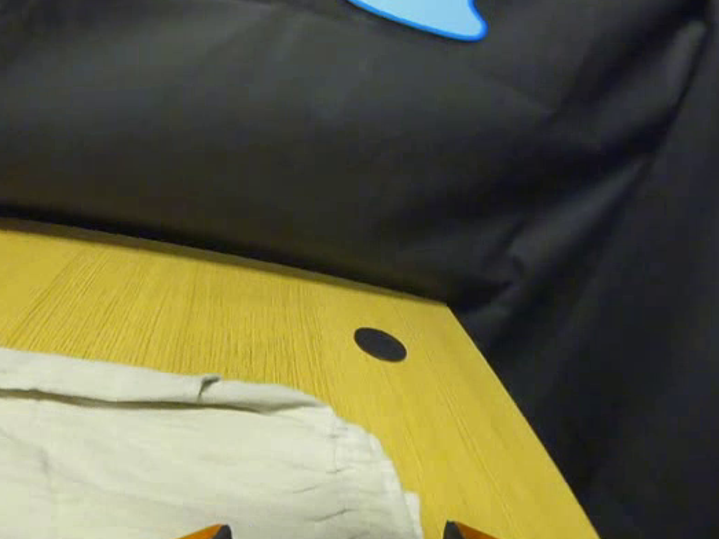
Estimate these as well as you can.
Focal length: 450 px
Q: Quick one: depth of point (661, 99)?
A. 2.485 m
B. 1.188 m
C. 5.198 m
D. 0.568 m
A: D
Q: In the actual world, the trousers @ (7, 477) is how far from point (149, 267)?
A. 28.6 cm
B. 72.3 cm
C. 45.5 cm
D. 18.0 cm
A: A
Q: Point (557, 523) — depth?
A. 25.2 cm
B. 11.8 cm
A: A
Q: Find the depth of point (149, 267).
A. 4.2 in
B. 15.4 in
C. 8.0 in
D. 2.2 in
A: B
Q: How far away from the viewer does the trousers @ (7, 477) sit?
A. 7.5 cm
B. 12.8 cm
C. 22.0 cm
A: B
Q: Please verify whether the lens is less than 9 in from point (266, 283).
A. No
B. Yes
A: A
